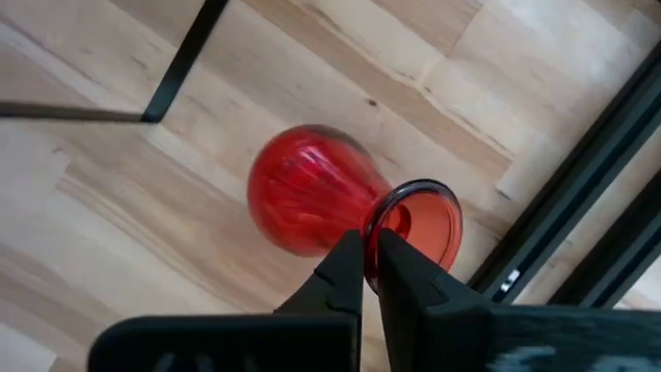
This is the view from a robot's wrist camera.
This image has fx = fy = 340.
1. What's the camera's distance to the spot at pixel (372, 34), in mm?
Depth: 200 mm.
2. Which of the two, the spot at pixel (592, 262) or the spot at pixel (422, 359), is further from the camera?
I think the spot at pixel (592, 262).
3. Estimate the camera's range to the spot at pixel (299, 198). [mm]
Estimated at 157 mm.
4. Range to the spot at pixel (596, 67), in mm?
It's roughly 201 mm from the lens.
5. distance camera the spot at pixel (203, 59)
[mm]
Maybe 203 mm.
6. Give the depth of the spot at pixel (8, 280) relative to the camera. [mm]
It's roughly 227 mm from the lens.
